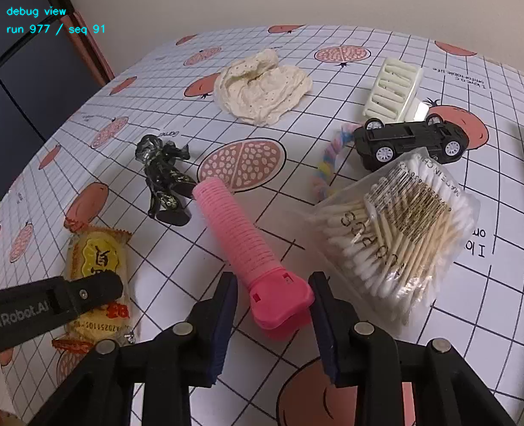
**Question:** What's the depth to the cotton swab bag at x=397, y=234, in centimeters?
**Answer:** 10.8

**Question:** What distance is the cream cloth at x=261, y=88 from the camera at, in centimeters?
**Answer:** 21.2

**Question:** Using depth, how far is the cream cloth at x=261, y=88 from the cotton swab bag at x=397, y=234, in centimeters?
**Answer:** 16.9

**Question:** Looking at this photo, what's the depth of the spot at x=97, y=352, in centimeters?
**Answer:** 6.2

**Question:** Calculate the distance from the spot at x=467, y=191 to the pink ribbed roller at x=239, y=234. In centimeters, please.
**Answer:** 15.1

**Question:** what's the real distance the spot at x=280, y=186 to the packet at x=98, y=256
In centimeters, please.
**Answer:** 13.5

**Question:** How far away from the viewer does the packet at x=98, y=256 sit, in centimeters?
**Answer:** 15.1

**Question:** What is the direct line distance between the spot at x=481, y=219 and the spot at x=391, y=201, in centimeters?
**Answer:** 7.9

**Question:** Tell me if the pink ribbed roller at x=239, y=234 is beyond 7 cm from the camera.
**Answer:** yep

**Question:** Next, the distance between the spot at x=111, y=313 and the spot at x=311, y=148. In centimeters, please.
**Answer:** 18.0

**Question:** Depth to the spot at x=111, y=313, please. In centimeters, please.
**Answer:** 13.0

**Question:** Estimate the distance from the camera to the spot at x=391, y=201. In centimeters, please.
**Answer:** 11.3

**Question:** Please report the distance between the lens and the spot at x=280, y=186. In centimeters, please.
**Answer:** 18.1

